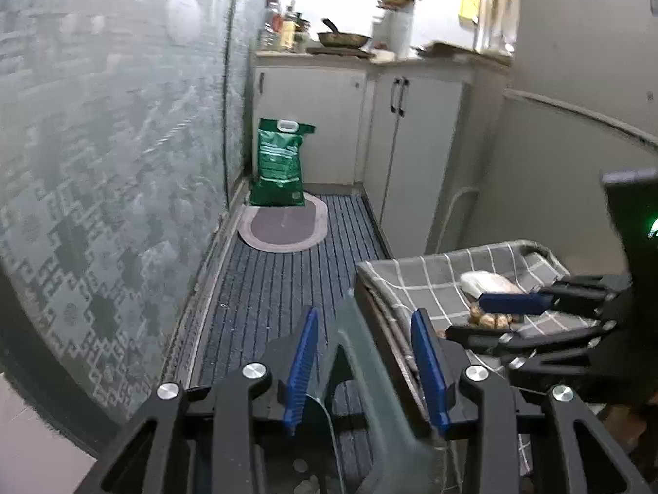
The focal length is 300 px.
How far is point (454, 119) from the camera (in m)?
0.606
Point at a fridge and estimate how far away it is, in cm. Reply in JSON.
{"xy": [597, 95], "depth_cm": 29.0}
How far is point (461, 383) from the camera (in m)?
0.075
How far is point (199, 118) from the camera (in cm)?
65.5
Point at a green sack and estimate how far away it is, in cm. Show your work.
Position in the image: (278, 185)
Edges: (276, 206), (285, 131)
Span in the image = √((285 - 276)² + (206 - 131)²) = 76 px
True span ≈ 36.1 cm
Distance = focal length · true span / span in the image = 300 · 36.1 / 76 = 142.5 cm
